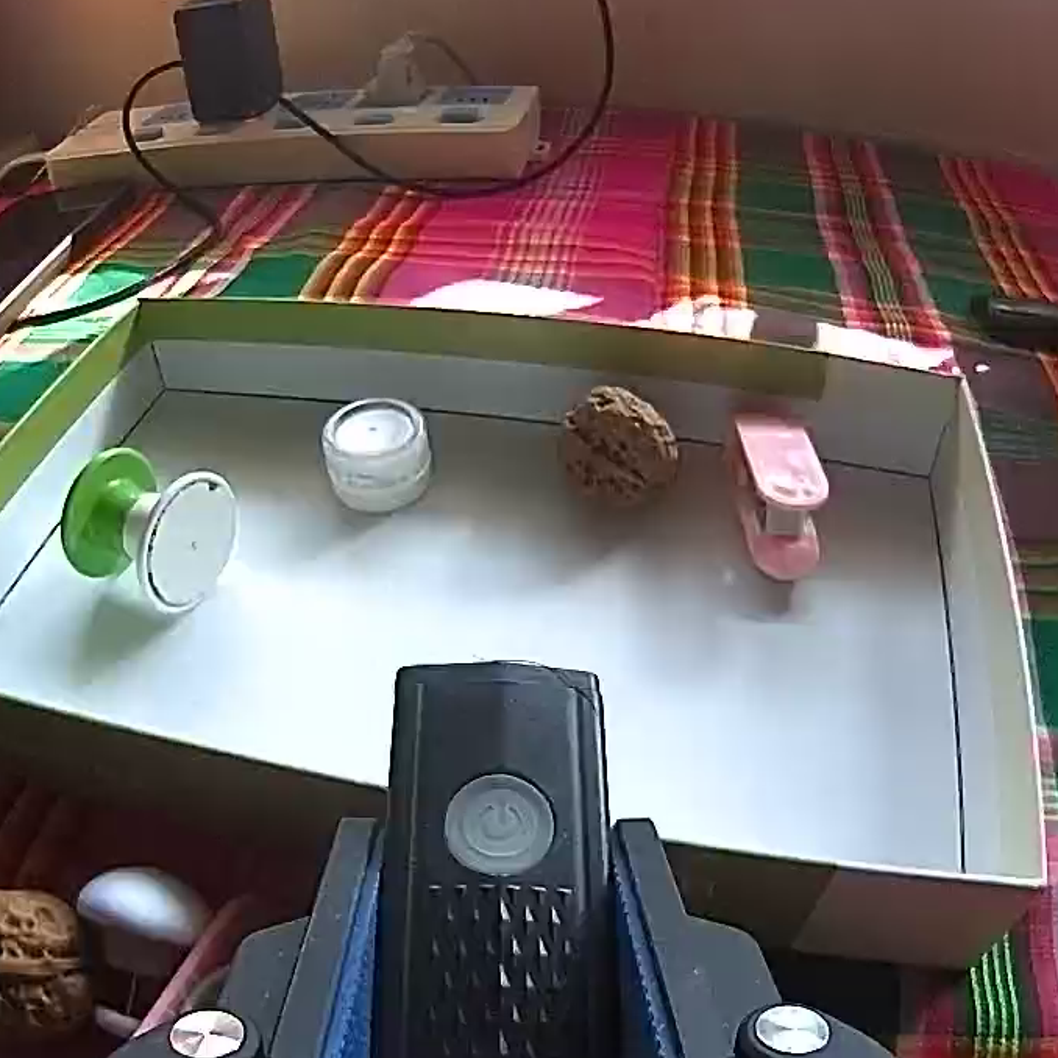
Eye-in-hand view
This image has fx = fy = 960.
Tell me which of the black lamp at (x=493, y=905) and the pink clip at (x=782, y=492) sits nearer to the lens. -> The black lamp.
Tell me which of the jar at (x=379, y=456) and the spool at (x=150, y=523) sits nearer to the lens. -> The spool.
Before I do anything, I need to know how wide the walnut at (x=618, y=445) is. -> 3.0 cm.
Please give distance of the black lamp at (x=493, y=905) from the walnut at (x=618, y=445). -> 14.6 cm.
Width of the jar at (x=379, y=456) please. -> 2.7 cm.
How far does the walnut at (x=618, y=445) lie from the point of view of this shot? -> 22.7 cm.
